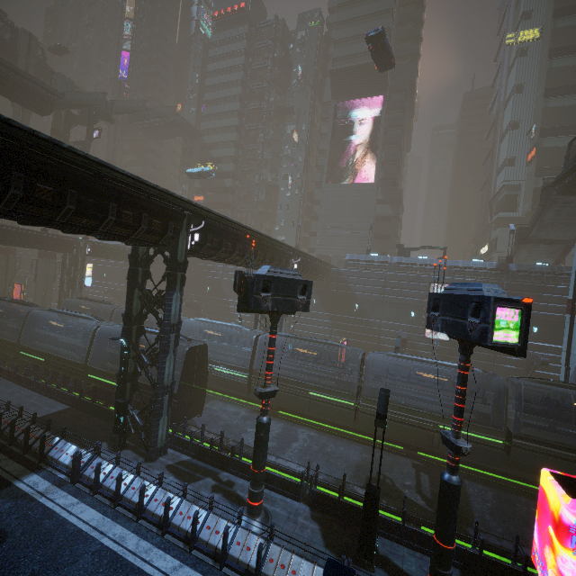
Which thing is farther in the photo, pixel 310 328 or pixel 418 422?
pixel 310 328

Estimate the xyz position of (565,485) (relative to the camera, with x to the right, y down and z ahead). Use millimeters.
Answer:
(7603, 5410, 7887)

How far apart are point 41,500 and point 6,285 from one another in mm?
52523

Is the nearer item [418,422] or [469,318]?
[469,318]

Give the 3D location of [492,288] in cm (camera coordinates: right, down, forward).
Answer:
(555, 1, 780)

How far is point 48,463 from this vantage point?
12602 mm

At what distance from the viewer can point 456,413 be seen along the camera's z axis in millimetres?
8438

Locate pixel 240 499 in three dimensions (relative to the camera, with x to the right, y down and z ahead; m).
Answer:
(-1.96, 8.75, 11.94)

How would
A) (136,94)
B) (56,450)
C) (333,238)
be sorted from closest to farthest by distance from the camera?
(56,450) < (333,238) < (136,94)

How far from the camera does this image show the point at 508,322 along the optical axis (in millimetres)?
7227

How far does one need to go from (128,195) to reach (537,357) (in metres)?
35.4

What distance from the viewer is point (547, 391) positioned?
29281mm

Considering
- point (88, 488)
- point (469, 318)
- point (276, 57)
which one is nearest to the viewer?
point (469, 318)

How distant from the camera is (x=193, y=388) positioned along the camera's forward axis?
17.9 m

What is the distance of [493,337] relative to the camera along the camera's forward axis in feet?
23.6

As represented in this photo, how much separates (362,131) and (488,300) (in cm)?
7032

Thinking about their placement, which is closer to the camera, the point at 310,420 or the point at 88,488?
the point at 88,488

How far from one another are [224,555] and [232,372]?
1445cm

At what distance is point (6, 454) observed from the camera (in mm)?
13055

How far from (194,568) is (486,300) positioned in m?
11.6

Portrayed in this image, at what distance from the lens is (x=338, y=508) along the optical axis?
11.5 m

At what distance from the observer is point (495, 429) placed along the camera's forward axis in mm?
16281

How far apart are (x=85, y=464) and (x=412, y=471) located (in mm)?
16969
